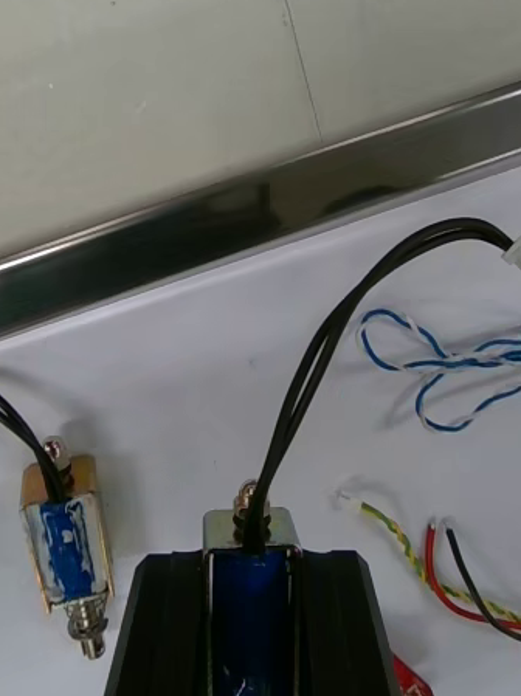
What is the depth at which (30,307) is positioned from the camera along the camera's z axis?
0.125m

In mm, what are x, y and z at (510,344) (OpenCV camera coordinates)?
(63, -1, 154)

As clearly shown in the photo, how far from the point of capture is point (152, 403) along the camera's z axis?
0.458 feet

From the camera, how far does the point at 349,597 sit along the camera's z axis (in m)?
0.096

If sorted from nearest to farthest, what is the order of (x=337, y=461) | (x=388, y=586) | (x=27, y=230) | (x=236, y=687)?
(x=236, y=687), (x=27, y=230), (x=337, y=461), (x=388, y=586)

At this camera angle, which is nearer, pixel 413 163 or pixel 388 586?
pixel 413 163

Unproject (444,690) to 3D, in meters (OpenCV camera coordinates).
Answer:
(0.057, 0.106, 0.200)

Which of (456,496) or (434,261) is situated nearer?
(434,261)

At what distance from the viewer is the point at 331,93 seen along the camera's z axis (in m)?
0.121

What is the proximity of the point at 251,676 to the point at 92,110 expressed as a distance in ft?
0.339

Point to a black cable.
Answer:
(346, 315)

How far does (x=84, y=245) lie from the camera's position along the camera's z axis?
4.83 inches

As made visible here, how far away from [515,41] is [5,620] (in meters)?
0.180

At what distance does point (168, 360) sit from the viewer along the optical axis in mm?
136

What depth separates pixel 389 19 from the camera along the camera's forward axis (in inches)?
4.64

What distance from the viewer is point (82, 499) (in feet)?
0.429

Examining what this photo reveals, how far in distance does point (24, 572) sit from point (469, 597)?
124mm
